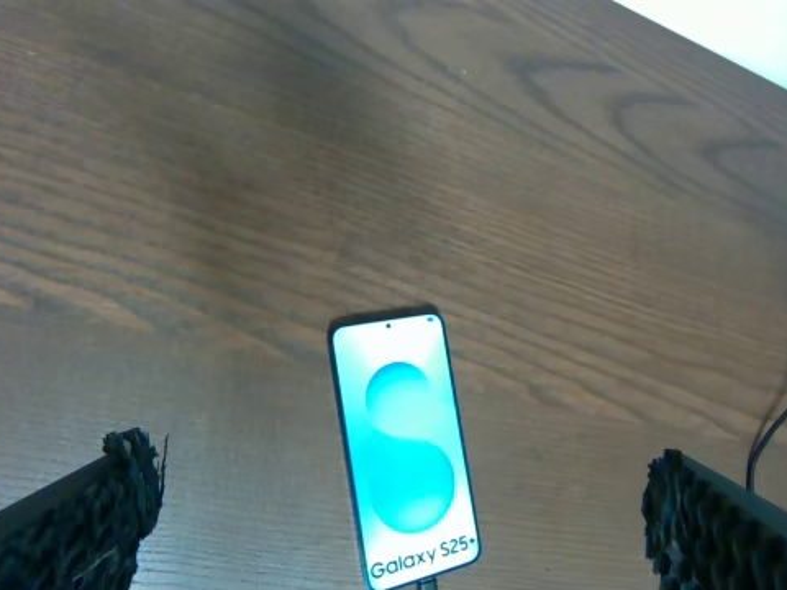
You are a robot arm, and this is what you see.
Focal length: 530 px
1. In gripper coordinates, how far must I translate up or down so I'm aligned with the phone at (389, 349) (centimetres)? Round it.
Shift 10 centimetres down.
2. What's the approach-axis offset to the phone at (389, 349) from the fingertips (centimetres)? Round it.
Around 21 centimetres forward.
